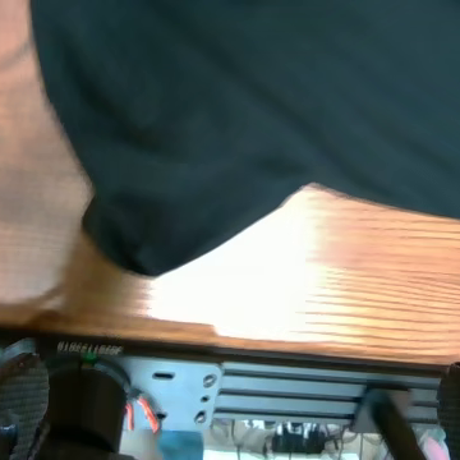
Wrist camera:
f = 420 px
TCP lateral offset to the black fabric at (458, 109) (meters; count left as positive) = -0.149
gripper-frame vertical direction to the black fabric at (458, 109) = up
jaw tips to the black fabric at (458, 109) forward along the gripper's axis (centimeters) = 22.8
